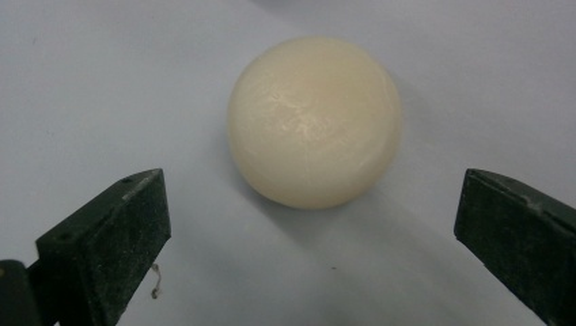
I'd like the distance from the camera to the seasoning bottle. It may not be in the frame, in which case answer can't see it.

can't see it

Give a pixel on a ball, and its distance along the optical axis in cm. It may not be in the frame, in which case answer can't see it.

column 313, row 121, 10 cm

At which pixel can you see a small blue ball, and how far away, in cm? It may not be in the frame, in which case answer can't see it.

can't see it

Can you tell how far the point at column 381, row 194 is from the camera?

Around 13 cm.

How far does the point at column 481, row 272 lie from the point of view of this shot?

Maybe 12 cm.

